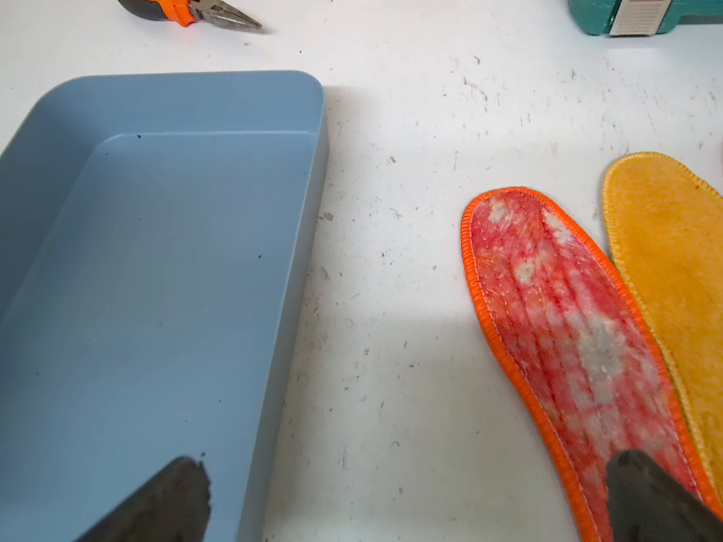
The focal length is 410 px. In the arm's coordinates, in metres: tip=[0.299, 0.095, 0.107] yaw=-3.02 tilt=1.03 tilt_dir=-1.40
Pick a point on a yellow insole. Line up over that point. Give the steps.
Yellow insole: pixel (691, 261)
Where the gripper would land: (419, 504)
Offset right in the image: about 0.145 m
Offset up in the image: about 0.104 m
Image right, in the arm's axes = (cos(yaw), sin(yaw)) = (cos(-3.02), sin(-3.02)) = (-0.993, -0.121)
Image up, in the arm's axes = (-sin(yaw), cos(yaw)) = (0.121, -0.993)
Move = offset right * image right + offset up * image up = 0.145 * (-0.993, -0.121) + 0.104 * (0.121, -0.993) = (-0.131, -0.121) m
Goal = tip + move = (0.299, 0.095) + (-0.131, -0.121) = (0.168, -0.026) m
Distance to move = sqrt((-0.131)^2 + (-0.121)^2) = 0.178 m
Already lined up (within 0.02 m)? 0.178 >= 0.02, so no
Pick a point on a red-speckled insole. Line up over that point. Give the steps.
Red-speckled insole: pixel (564, 327)
Where the gripper would land: (419, 504)
Offset right in the image: about 0.073 m
Offset up in the image: about 0.072 m
Image right, in the arm's axes = (cos(yaw), sin(yaw)) = (cos(-3.02), sin(-3.02)) = (-0.993, -0.121)
Image up, in the arm's axes = (-sin(yaw), cos(yaw)) = (0.121, -0.993)
Move = offset right * image right + offset up * image up = 0.073 * (-0.993, -0.121) + 0.072 * (0.121, -0.993) = (-0.064, -0.080) m
Goal = tip + move = (0.299, 0.095) + (-0.064, -0.080) = (0.235, 0.015) m
Distance to move = sqrt((-0.064)^2 + (-0.080)^2) = 0.102 m
Already lined up (within 0.02 m)? 0.102 >= 0.02, so no
